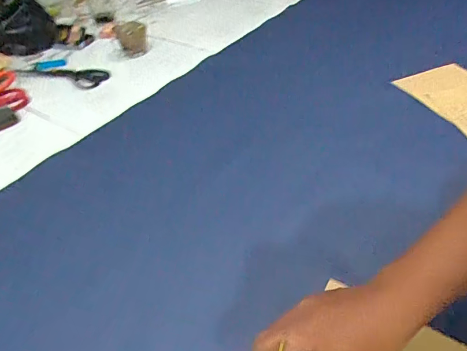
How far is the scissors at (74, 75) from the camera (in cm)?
80.6
